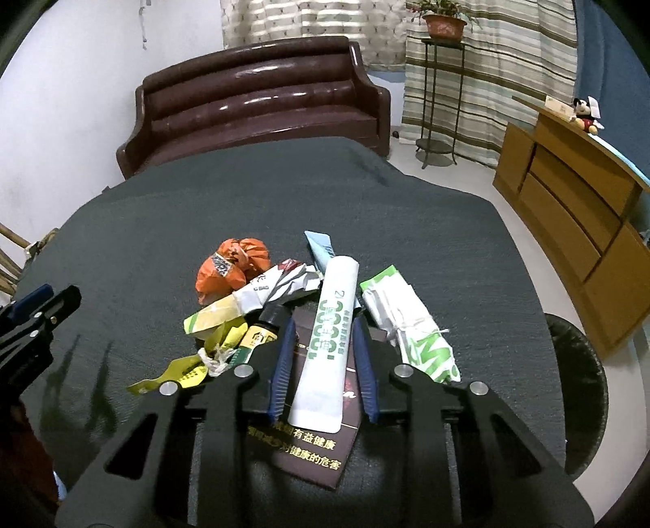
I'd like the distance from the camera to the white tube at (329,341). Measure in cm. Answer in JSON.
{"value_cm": 10.5}
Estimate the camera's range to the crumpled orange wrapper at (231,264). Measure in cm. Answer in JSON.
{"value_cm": 15.5}
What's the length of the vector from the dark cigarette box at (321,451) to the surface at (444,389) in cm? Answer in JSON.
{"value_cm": 5.4}
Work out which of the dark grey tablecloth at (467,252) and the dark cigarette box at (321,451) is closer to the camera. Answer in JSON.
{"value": "dark cigarette box"}
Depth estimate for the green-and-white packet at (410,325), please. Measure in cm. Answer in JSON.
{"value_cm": 12.7}
